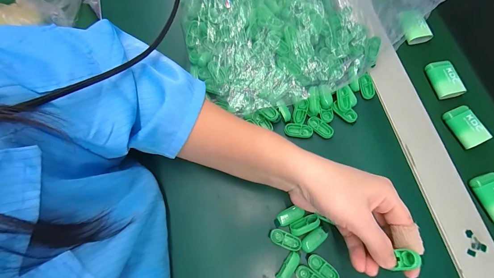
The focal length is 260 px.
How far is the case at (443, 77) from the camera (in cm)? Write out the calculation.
Edge pixels: (435, 61), (454, 97)
Real span ≈ 5.3 cm
Span in pixels = √((454 − 435)² + (97 − 61)²) = 41 px
Distance = focal length × real span / span in pixels = 260 × 5.3 / 41 = 33.6 cm
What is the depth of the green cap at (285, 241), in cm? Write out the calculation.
Edge pixels: (269, 232), (301, 247)
Real span ≈ 3.8 cm
Span in pixels = √((301 − 269)² + (247 − 232)²) = 35 px
Distance = focal length × real span / span in pixels = 260 × 3.8 / 35 = 28.2 cm
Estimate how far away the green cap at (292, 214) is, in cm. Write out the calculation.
Edge pixels: (276, 224), (302, 209)
Real span ≈ 3.4 cm
Span in pixels = √((302 − 276)² + (224 − 209)²) = 30 px
Distance = focal length × real span / span in pixels = 260 × 3.4 / 30 = 29.5 cm
